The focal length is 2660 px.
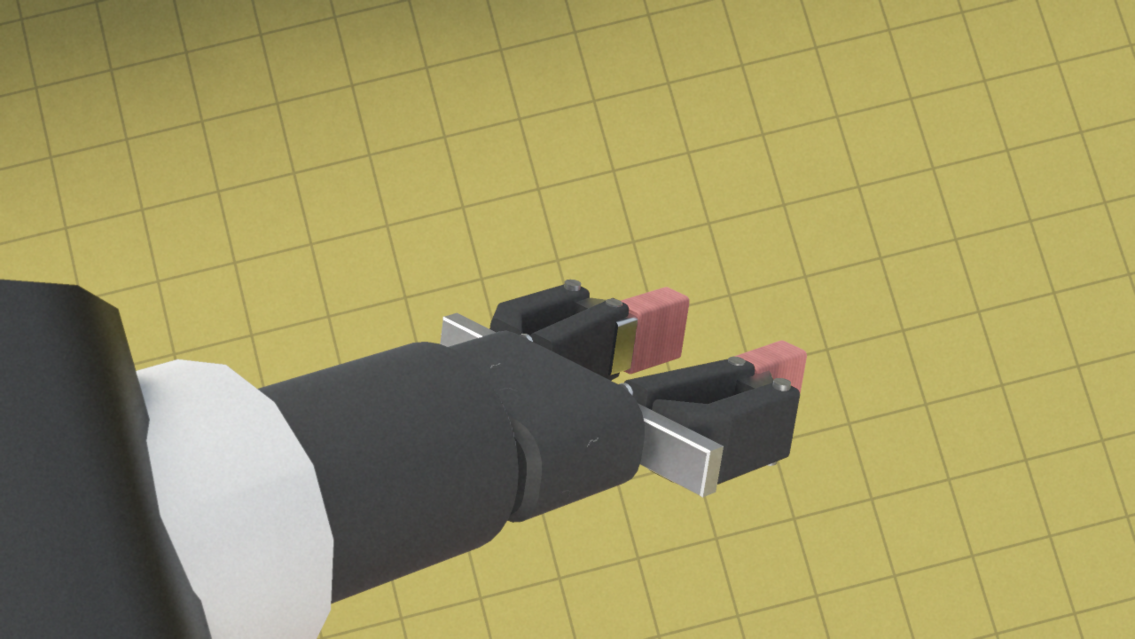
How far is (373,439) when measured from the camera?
0.59 m

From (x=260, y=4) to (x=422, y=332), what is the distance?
0.14 meters

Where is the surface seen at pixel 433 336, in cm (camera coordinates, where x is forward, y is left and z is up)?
(91.4, 4.6, -0.6)

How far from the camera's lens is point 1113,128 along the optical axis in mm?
935

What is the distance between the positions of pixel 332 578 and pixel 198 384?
0.05 m

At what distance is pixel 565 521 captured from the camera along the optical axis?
89.4 centimetres

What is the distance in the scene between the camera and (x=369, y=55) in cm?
94.5

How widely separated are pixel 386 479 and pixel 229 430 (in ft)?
0.15

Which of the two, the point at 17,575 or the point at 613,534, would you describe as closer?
the point at 17,575

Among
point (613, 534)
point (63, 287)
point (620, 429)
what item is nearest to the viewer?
point (63, 287)

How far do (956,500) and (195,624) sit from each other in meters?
0.42

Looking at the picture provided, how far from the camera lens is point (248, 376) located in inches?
35.81

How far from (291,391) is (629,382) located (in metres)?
0.10

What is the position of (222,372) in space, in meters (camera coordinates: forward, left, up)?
(0.572, 0.074, -0.011)

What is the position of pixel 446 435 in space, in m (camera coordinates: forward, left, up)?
(0.603, 0.027, -0.026)

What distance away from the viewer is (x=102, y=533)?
20.13 inches

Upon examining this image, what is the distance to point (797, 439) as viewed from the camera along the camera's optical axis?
0.90 metres

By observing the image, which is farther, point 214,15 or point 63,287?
point 214,15

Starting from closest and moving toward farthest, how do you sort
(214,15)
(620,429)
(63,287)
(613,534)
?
(63,287) < (620,429) < (613,534) < (214,15)

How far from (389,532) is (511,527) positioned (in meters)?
0.30

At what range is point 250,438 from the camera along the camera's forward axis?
0.56m

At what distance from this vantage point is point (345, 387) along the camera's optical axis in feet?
1.96

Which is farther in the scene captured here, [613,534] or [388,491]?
[613,534]
